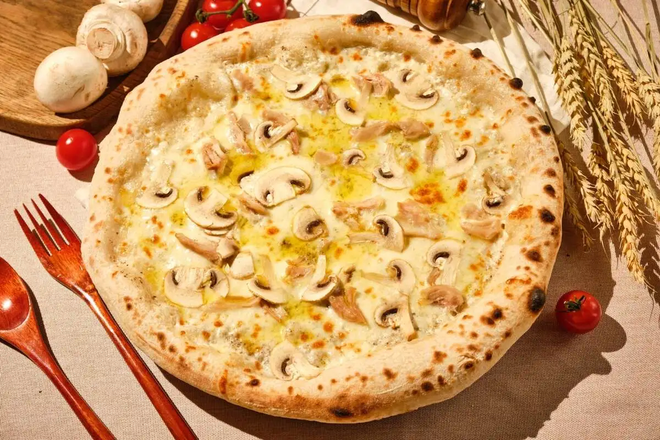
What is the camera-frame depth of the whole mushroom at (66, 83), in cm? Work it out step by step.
Edge pixels: (33, 80), (108, 80)
Actual size across the line of sight: about 5.2 cm
Apparent size = 108 - 33 = 75 px
Focal length: about 1120 px
Depth = focal length * actual size / apparent size = 1120 * 5.2 / 75 = 77.7 cm
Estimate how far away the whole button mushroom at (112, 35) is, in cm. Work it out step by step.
Edge pixels: (86, 11), (141, 61)
Actual size across the line of sight: about 5.2 cm
Apparent size = sqrt((141 - 86)^2 + (61 - 11)^2) = 74 px
Depth = focal length * actual size / apparent size = 1120 * 5.2 / 74 = 78.7 cm
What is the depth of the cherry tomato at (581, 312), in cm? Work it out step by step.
Edge pixels: (555, 312), (602, 312)
Actual size across the line of sight: about 3.0 cm
Apparent size = 602 - 555 = 47 px
Depth = focal length * actual size / apparent size = 1120 * 3.0 / 47 = 71.5 cm
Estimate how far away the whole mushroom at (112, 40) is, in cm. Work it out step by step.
Edge pixels: (86, 12), (141, 62)
Actual size across the line of sight: about 5.3 cm
Apparent size = sqrt((141 - 86)^2 + (62 - 12)^2) = 74 px
Depth = focal length * actual size / apparent size = 1120 * 5.3 / 74 = 80.2 cm
